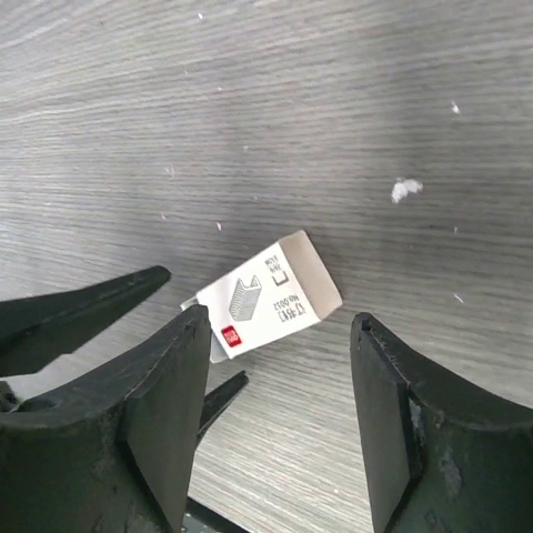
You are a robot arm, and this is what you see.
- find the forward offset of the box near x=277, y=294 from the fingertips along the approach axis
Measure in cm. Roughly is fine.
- Around 2cm.
